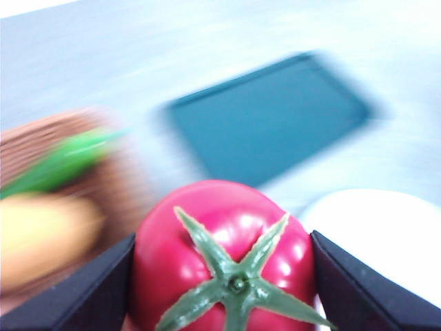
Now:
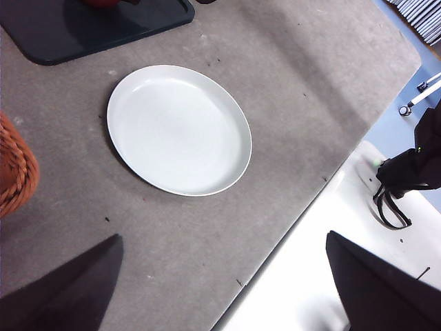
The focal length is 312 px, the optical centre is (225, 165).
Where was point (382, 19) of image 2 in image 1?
out of view
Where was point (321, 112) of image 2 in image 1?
out of view
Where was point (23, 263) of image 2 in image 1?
out of view
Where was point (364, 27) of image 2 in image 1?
out of view
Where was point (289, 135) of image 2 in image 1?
out of view
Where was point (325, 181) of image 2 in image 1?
out of view
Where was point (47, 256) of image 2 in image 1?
out of view
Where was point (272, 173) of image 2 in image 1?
out of view
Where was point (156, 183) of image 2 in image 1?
out of view
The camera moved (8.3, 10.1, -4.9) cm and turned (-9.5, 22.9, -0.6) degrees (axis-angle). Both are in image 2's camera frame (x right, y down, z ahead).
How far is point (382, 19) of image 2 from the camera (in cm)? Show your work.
Same point in image 1: out of view, so can't triangulate
Depth ≈ 84.9 cm
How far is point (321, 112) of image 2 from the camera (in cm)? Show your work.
Same point in image 1: out of view, so can't triangulate
Depth ≈ 56.0 cm
